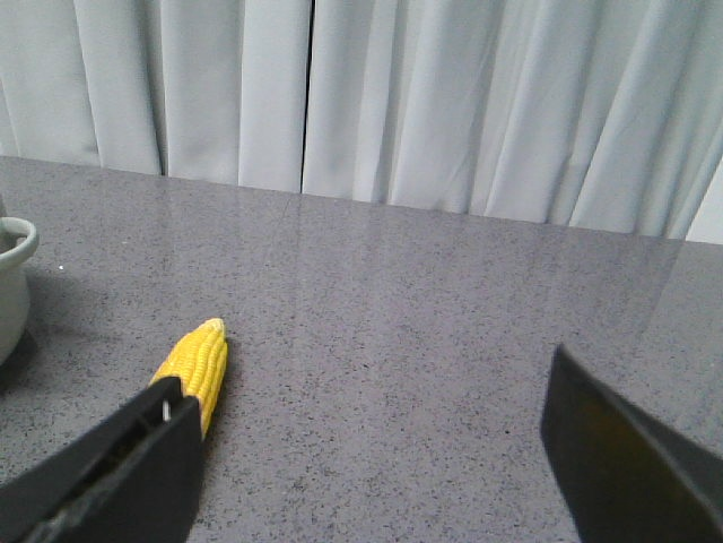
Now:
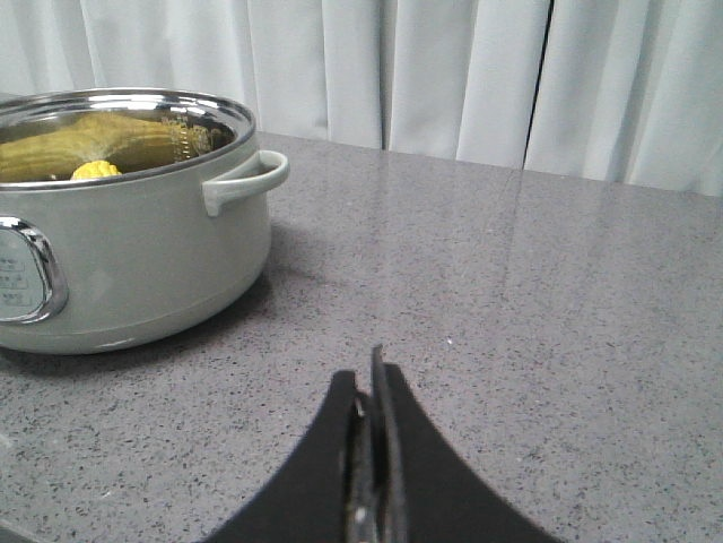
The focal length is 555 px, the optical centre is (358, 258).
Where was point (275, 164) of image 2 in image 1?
[22, 233]
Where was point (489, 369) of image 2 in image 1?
[262, 408]
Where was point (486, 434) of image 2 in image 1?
[256, 475]
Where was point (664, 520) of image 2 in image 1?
[398, 521]
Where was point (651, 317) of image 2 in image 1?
[399, 334]
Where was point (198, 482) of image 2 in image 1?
out of view
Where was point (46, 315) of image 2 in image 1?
out of view
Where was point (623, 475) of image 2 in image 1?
[368, 488]
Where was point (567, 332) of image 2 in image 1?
[331, 358]
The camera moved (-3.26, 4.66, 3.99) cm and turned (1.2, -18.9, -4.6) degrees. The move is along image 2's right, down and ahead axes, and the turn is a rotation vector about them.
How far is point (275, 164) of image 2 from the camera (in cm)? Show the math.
Same point in image 1: (22, 233)
Lens distortion: small
With the camera's turn undone = (22, 233) rotated by (-1.2, 18.9, 4.6) degrees = (239, 230)
Disparity in y = 230 - 164 = 66 px
Pixels from centre = 230 - 258 = -28 px
Depth = (focal length * move down - pixels from centre * move ahead) / disparity = (555 * 4.66 - (-28) * 3.99) / 66 = (2586.3 - (-111.72)) / 66 = 2698.02 / 66 = 40.9 cm
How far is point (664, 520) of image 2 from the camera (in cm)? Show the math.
Same point in image 1: (398, 521)
Lens distortion: small
With the camera's turn undone = (398, 521) rotated by (-1.2, 18.9, 4.6) degrees = (570, 567)
Disparity in x = 570 - 664 = -94 px
Pixels from centre = 570 - 358 = 212 px
Depth = (focal length * move right - pixels from centre * move ahead) / disparity = (555 * (-3.26) - 212 * 3.99) / (-94) = (-1809.3 - 845.88) / (-94) = -2655.18 / (-94) = 28.2 cm
